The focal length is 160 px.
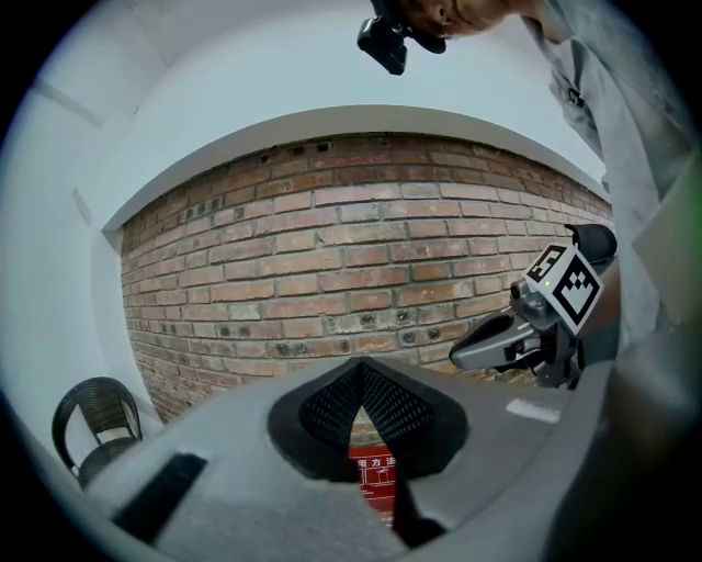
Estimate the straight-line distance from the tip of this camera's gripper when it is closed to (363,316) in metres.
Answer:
0.32

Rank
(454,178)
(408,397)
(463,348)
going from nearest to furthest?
1. (408,397)
2. (463,348)
3. (454,178)

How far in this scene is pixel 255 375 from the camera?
427 millimetres

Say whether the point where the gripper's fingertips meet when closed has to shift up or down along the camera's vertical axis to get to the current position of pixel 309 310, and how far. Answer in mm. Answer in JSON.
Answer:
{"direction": "down", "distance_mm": 29}

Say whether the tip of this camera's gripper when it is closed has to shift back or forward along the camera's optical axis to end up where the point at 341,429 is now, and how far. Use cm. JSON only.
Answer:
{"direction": "back", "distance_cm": 3.5}

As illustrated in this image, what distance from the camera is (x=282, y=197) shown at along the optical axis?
423 millimetres

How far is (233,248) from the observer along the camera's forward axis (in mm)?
424

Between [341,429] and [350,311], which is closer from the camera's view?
[341,429]

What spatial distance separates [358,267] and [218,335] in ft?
1.60

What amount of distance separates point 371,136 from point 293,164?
0.834ft

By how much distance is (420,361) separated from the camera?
426mm

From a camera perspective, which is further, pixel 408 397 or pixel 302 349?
pixel 302 349

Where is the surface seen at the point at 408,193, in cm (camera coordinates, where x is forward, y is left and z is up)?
(42.2, -15.2, 24.0)

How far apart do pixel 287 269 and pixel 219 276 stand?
0.765 feet

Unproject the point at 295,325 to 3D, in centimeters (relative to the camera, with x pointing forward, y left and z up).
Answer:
(42.5, 15.9, -12.6)

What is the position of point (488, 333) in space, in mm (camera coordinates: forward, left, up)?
(181, -180, -73)

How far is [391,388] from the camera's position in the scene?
7.1 centimetres

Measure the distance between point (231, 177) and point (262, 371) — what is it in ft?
2.07

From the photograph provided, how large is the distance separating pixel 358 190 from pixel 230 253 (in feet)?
1.35

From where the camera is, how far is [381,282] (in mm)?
424

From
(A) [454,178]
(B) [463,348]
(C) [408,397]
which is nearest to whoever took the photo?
(C) [408,397]

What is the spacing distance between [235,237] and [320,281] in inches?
11.73

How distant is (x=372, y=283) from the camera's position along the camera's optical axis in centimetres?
42.4

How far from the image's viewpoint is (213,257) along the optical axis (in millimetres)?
424

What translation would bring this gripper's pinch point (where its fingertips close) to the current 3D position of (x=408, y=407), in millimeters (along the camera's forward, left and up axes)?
(-51, -15, -2)

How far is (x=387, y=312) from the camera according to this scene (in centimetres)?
42.6

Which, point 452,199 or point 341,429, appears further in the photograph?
point 452,199
